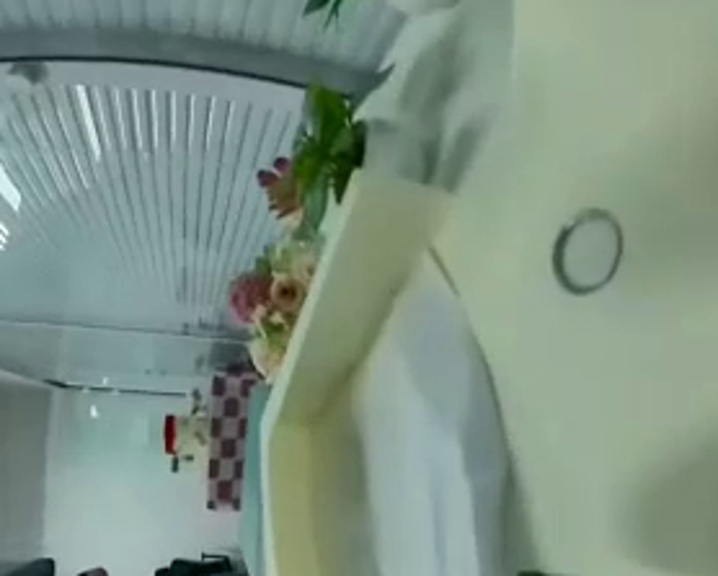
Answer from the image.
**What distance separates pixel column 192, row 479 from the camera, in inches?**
140.3 in

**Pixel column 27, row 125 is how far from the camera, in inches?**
14.1 in

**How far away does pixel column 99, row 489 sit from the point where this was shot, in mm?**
3164 mm

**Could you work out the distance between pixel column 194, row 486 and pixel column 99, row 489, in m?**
1.082 m

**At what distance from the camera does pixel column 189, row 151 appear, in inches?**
18.1 in

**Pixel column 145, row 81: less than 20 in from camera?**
yes

